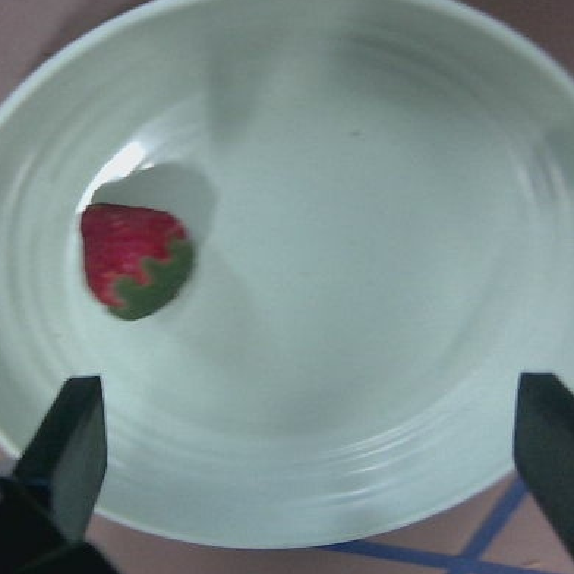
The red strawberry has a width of 0.029 m.
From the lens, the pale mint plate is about 0.195 m away.
